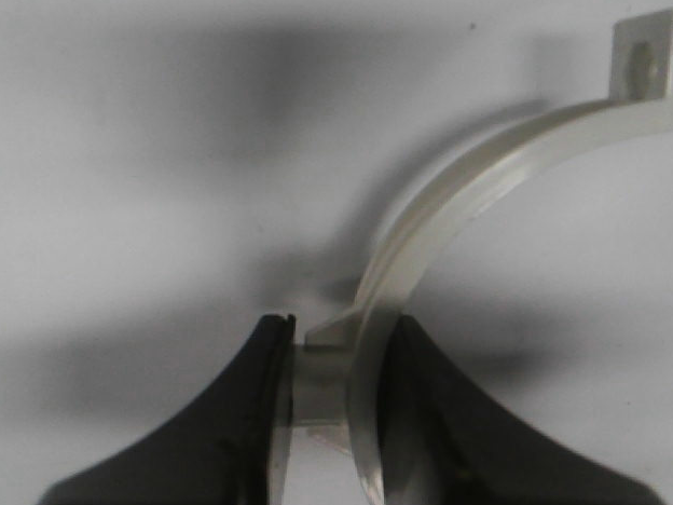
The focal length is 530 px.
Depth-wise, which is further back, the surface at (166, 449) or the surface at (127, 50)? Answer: The surface at (127, 50)
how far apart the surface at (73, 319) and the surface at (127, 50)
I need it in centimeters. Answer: ~6.7 centimeters
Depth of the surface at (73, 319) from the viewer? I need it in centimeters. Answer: ~13.4 centimeters
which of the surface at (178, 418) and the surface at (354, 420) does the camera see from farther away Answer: The surface at (354, 420)
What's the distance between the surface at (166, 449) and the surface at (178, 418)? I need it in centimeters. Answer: ~1.0 centimeters
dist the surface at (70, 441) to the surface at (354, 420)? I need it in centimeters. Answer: ~7.8 centimeters
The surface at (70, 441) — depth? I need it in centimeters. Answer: ~14.1 centimeters
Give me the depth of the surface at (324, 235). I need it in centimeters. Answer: ~14.1 centimeters
